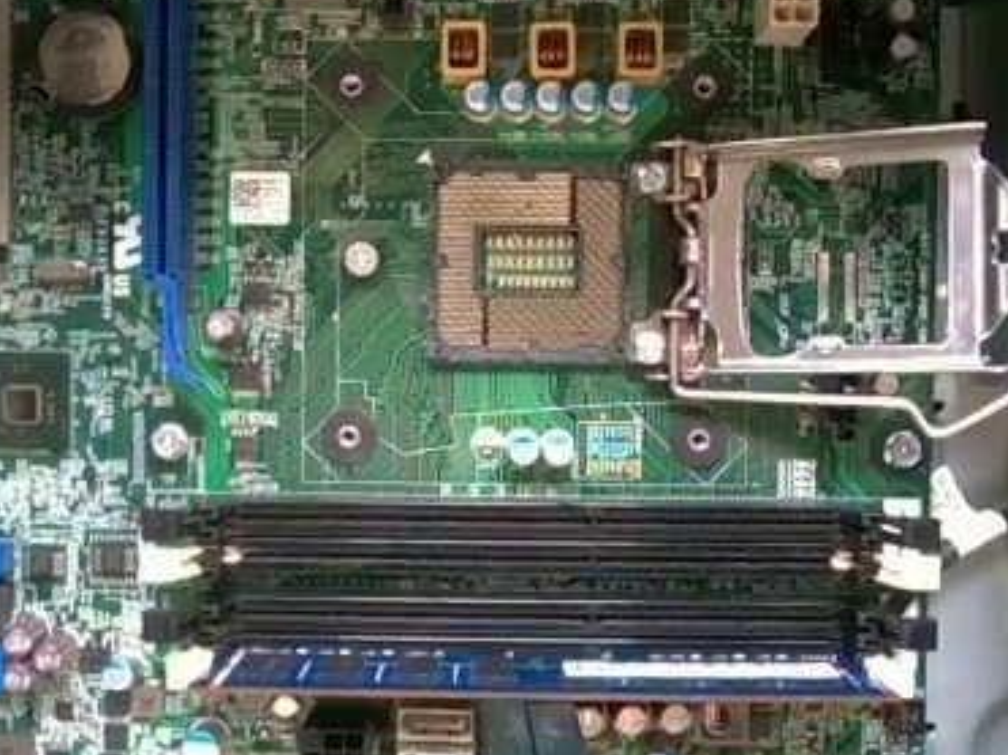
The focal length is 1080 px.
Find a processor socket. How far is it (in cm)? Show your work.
Location: (523, 256)
Opposite edges: (529, 169), (529, 362)
Apparent size = 362 − 169 = 193 px
Actual size ≈ 4.1 cm
Depth = focal length × actual size / apparent size = 1080 × 4.1 / 193 = 22.9 cm
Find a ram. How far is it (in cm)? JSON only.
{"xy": [395, 669], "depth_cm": 21.8}
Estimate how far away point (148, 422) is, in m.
0.235
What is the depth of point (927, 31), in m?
0.225
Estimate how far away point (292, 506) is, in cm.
22.9
